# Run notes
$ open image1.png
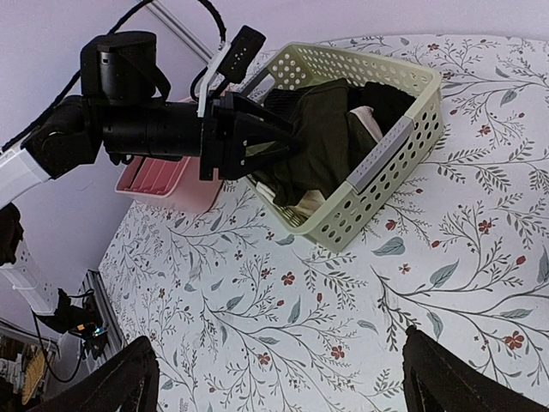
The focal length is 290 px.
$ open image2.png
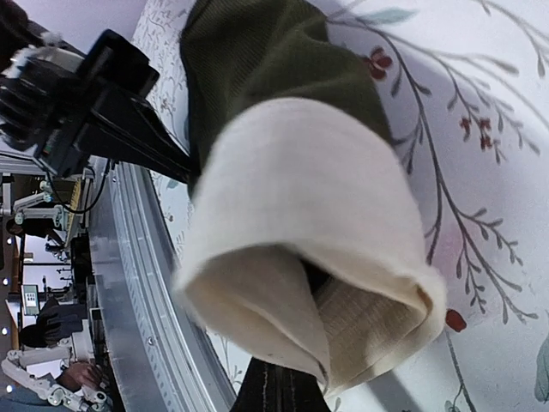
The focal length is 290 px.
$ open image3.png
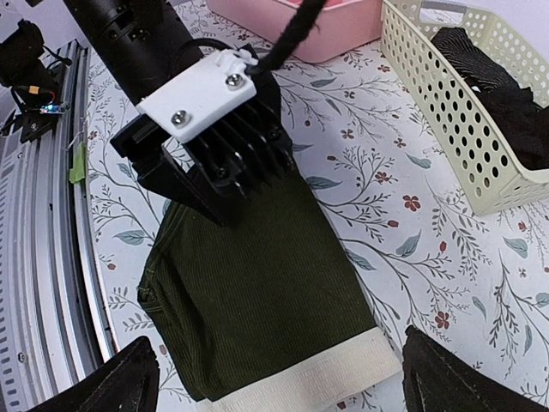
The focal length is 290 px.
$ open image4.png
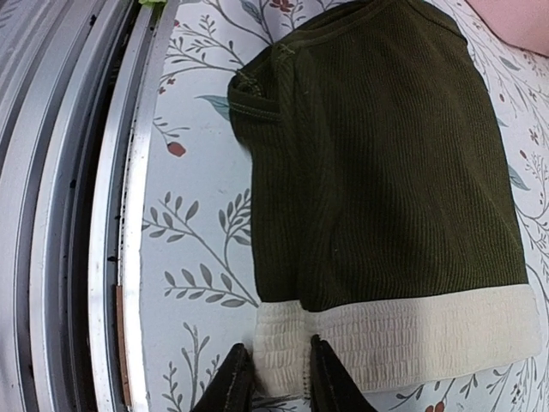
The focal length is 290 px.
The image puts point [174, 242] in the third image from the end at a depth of 229 mm.
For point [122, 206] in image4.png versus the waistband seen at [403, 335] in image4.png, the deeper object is point [122, 206] in image4.png.
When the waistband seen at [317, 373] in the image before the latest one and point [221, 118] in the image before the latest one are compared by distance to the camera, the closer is point [221, 118] in the image before the latest one.
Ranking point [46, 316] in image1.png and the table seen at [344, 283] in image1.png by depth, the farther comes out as point [46, 316] in image1.png.
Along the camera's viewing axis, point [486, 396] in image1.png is 48 mm out.
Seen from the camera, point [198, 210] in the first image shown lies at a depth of 477 mm.
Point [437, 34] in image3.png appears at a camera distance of 316 mm.
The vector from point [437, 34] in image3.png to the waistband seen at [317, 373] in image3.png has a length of 425 mm.
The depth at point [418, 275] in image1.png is 243 mm.
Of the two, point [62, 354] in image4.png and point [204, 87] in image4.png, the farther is point [204, 87] in image4.png.
